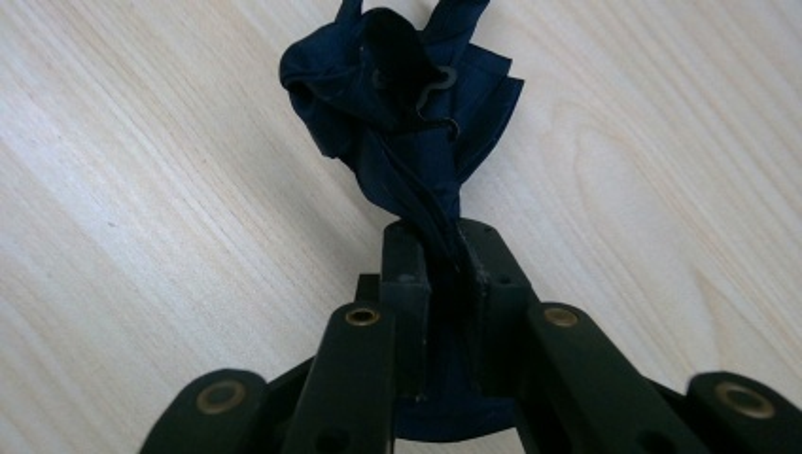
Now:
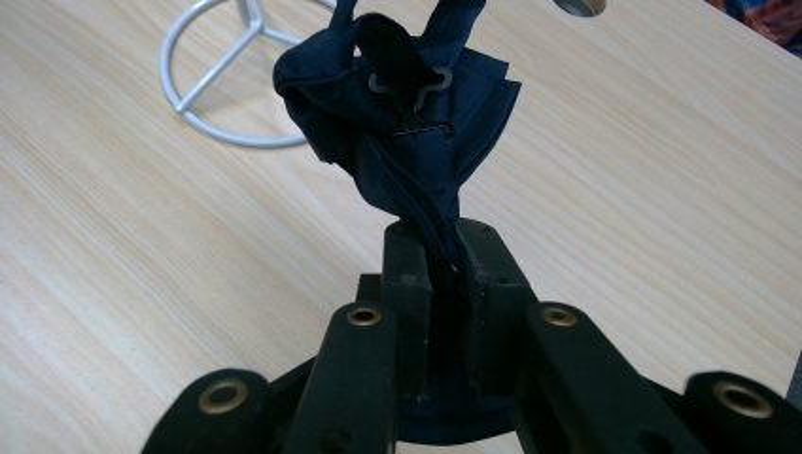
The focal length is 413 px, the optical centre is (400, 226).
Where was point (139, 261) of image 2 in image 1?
[121, 81]
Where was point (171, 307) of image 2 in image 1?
[173, 166]
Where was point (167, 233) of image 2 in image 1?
[169, 40]
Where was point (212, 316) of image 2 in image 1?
[238, 193]
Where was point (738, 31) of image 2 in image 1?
out of view
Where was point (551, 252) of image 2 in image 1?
[755, 184]
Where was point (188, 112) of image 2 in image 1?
out of view
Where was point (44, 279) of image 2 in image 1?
out of view
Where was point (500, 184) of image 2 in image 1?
[706, 59]
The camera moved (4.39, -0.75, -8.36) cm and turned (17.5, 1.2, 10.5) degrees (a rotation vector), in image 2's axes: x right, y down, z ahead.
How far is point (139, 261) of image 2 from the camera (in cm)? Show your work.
In image 1: (121, 81)
Lens distortion: small
Corrected for the turn = (121, 81) rotated by (-17.5, -1.2, -10.5) degrees = (110, 263)
Disparity in x = 110 - 139 = -29 px
Pixels from centre = 110 - 400 = -290 px
Depth = (focal length * move right - pixels from centre * move ahead) / disparity = (413 * 4.39 - (-290) * (-8.36)) / (-29) = (1813.07 - 2424.4) / (-29) = -611.33 / (-29) = 21.1 cm
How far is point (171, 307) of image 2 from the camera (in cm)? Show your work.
In image 1: (173, 166)
Lens distortion: small
Corrected for the turn = (173, 166) rotated by (-17.5, -1.2, -10.5) degrees = (162, 337)
Disparity in y = 337 - 307 = 30 px
Pixels from centre = 337 - 226 = 111 px
Depth = (focal length * move down - pixels from centre * move ahead) / disparity = (413 * (-0.75) - 111 * (-8.36)) / 30 = (-309.75 - (-927.96)) / 30 = 618.21 / 30 = 20.6 cm
